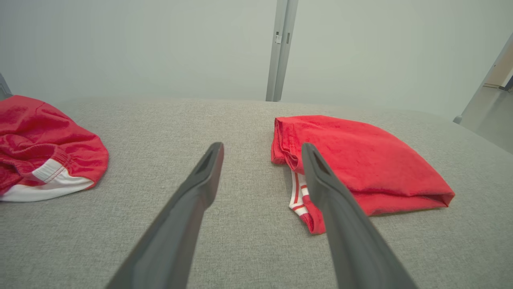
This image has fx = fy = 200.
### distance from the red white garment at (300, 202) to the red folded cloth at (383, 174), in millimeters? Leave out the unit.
112

